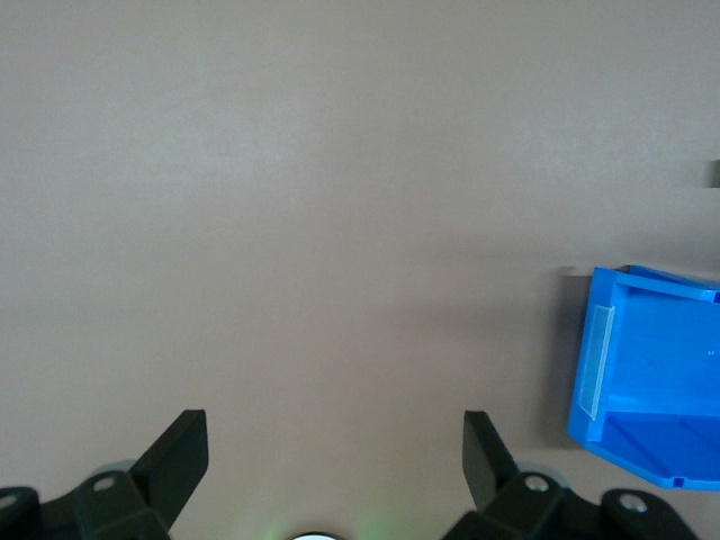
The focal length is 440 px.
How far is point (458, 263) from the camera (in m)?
0.607
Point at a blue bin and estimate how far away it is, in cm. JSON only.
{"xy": [646, 398], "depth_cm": 63.7}
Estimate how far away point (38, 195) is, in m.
0.598
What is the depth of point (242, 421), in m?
0.657
